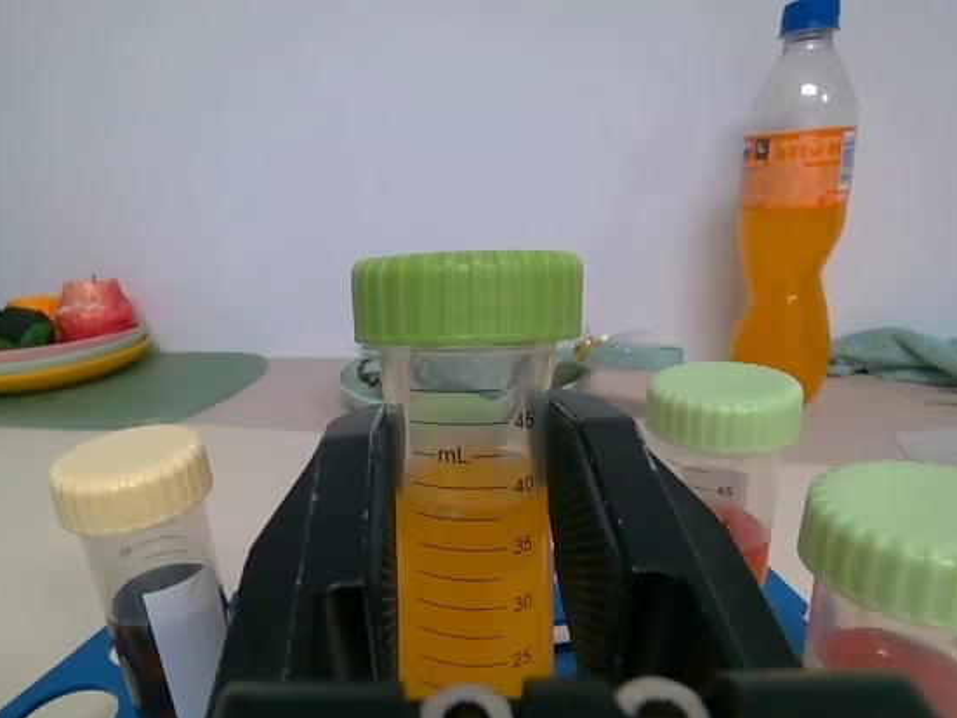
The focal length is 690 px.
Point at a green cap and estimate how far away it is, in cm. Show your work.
Position in the image: (520, 296)
Edges: (353, 301), (580, 295)
Apparent size = sqrt((580 - 353)^2 + (301 - 295)^2) = 227 px
Physical size ≈ 3.3 cm
Depth = focal length * physical size / apparent size = 690 * 3.3 / 227 = 10.0 cm
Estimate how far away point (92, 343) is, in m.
0.628
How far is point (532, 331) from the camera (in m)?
0.096
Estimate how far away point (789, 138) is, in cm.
41.3
